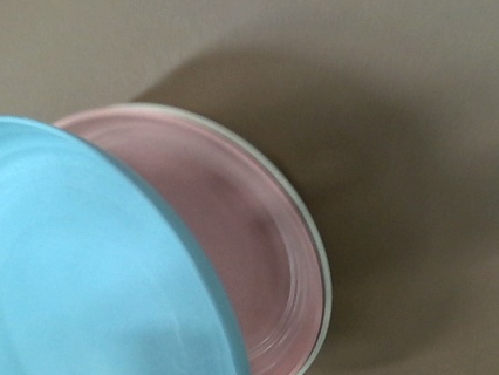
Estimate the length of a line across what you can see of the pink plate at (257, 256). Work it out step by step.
True span ≈ 15.8 cm
Edge pixels: (133, 103), (322, 342)
Span in pixels = sqrt((322 - 133)^2 + (342 - 103)^2) = 305 px
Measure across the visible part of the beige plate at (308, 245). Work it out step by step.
True span ≈ 15.6 cm
Edge pixels: (134, 104), (321, 342)
Span in pixels = sqrt((321 - 134)^2 + (342 - 104)^2) = 303 px
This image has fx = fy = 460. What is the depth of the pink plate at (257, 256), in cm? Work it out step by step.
Distance from the camera = focal length * true span / span in pixels = 460 * 15.8 / 305 = 23.8 cm
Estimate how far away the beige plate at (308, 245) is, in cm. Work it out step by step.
Distance from the camera = focal length * true span / span in pixels = 460 * 15.6 / 303 = 23.7 cm
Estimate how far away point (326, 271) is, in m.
0.233
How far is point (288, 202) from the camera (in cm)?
22.2
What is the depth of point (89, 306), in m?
0.192
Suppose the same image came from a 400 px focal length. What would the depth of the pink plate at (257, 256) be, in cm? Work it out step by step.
Distance from the camera = focal length * true span / span in pixels = 400 * 15.8 / 305 = 20.7 cm
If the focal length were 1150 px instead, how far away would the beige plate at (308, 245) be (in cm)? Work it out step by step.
Distance from the camera = focal length * true span / span in pixels = 1150 * 15.6 / 303 = 59.2 cm
